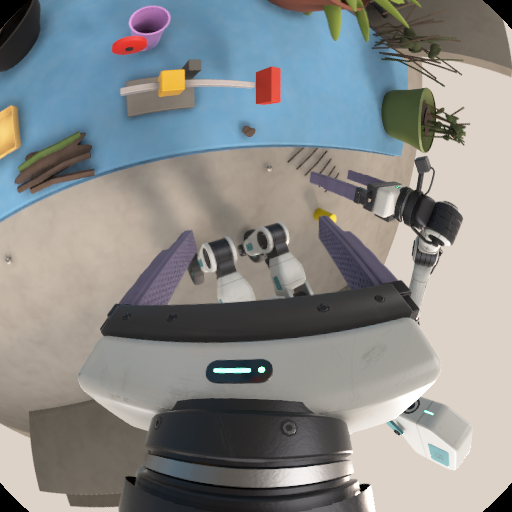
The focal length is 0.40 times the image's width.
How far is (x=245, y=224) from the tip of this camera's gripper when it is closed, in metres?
1.085

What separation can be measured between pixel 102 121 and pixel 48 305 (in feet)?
3.719

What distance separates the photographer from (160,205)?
0.932 meters

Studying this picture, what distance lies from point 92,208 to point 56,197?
204 millimetres

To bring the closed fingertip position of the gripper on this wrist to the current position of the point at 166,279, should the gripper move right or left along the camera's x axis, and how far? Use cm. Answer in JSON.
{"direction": "left", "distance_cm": 6.5}

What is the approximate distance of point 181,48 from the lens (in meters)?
0.324

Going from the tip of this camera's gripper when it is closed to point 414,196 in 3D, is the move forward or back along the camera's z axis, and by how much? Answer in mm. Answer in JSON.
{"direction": "forward", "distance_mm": 55}

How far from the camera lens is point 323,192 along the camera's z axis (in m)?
1.508

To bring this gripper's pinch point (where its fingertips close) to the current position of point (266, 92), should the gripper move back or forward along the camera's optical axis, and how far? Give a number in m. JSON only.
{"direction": "forward", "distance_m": 0.196}

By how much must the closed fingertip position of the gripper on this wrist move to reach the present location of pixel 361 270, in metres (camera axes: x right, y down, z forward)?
(0.062, 0.032, -0.097)

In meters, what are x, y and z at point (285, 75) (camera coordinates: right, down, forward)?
(0.100, -0.614, 0.507)

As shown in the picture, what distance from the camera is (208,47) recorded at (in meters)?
0.354

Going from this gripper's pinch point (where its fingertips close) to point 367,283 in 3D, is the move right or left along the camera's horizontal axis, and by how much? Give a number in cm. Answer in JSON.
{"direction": "right", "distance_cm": 6.2}

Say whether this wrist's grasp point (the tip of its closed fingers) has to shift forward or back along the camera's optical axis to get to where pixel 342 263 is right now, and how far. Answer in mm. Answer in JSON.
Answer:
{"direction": "back", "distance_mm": 66}

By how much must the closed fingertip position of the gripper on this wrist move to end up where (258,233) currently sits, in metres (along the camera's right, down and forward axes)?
(0.011, -0.077, 0.706)

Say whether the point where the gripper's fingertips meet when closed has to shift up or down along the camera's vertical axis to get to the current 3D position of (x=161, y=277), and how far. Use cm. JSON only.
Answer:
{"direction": "down", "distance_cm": 3.8}

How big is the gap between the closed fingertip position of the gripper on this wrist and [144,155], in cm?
45.8

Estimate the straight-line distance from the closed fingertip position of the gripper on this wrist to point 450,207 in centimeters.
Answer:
31.0

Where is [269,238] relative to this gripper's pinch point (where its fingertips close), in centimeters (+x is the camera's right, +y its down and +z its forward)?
(5.6, -5.0, 64.7)

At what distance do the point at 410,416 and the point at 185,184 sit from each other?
1.216 metres
